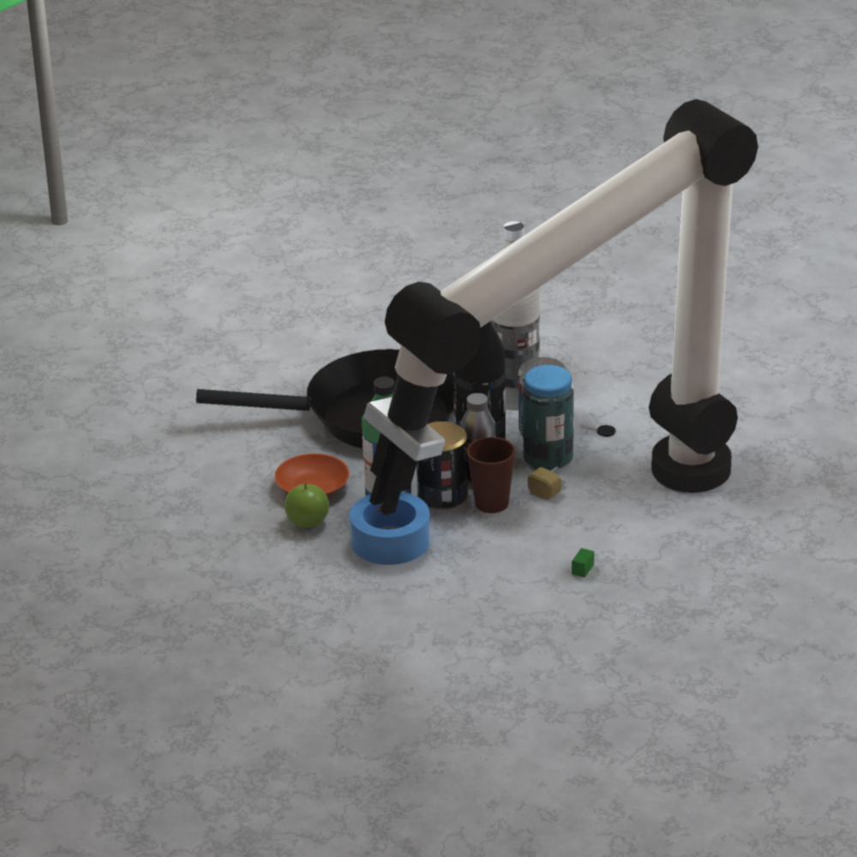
sensor-to-cup seen at 491,472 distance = 3.96 meters
the plug seen at 545,482 → the cup seen at 491,472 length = 0.10 meters
farthest of the key seen at 602,429 and the surface at 703,8 = the surface at 703,8
point-to-point distance the surface at 318,488–the key seen at 602,429 = 0.47 meters
camera range gap the surface at 663,67 over the plug seen at 545,482 = 1.18 meters
the surface at 555,440 camera distance = 4.07 meters
depth reading for the surface at 513,683 = 3.69 meters
